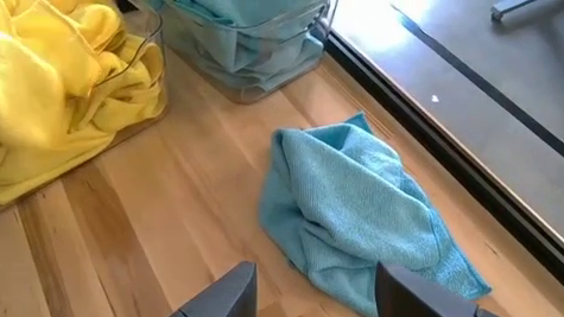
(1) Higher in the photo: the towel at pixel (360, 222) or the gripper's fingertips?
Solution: In the photo, the towel at pixel (360, 222) appears higher than the gripper's fingertips.
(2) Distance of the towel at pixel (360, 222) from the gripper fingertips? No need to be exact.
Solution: Looks like 24 centimetres.
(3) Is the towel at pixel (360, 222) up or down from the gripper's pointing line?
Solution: It's down in the gripper's frame.
